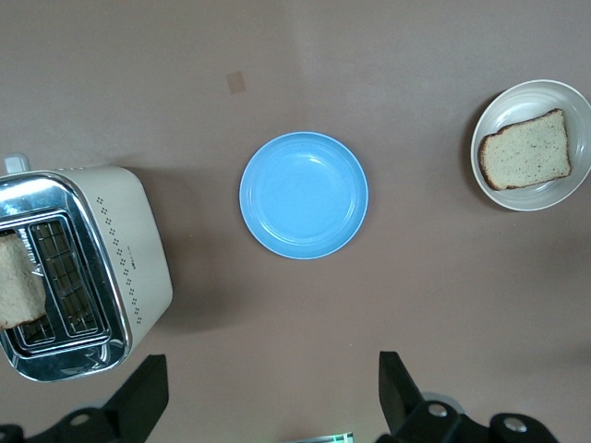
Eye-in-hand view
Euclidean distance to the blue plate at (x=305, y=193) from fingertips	42 centimetres
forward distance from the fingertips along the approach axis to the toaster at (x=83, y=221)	23 centimetres
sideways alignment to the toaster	Left 23 centimetres
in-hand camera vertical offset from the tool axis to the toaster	Up 5 centimetres
